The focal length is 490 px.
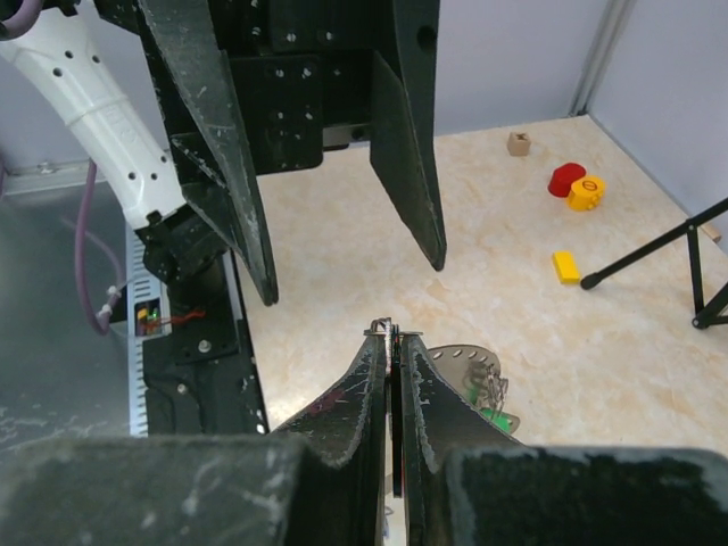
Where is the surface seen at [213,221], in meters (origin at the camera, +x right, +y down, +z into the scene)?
(-0.055, -0.019, 0.187)

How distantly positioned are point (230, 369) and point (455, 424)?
0.520 meters

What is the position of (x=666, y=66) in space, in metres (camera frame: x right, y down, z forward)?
(0.504, -0.346, 0.774)

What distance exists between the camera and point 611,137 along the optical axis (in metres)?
0.908

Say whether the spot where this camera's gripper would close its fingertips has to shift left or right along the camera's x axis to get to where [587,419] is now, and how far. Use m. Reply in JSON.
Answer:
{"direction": "right", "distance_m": 0.242}

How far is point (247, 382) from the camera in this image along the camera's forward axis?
55.7 cm

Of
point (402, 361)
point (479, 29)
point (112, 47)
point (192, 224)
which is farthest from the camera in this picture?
point (479, 29)

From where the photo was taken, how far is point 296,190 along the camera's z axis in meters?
0.767

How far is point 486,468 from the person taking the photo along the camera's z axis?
3.2 cm

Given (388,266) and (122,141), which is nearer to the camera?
(122,141)

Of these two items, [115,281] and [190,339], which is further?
[115,281]

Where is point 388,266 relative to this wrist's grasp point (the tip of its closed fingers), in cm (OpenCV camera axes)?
(2.5, -3.0, 52.3)

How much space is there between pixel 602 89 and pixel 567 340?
584 millimetres

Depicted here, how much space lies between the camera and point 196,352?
571 mm

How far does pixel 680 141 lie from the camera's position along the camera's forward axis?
2.552ft

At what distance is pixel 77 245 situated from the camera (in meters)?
0.646

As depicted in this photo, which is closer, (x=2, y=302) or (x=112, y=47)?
(x=2, y=302)

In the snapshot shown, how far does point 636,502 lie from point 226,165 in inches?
5.69

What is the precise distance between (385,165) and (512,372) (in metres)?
0.432

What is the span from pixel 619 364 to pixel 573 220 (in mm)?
255

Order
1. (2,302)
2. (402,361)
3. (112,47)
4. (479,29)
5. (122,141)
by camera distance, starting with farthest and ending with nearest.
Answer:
(479,29) → (112,47) → (2,302) → (122,141) → (402,361)

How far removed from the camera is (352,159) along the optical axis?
0.818 metres

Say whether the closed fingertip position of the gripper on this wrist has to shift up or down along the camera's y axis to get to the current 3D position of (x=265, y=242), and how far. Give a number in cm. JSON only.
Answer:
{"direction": "up", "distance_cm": 3.1}

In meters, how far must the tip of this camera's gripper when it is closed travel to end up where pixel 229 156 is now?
0.076

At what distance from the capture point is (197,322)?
0.595 meters

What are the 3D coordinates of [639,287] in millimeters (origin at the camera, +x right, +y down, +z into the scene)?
(387, 20, 655)

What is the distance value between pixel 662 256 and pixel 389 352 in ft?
2.365
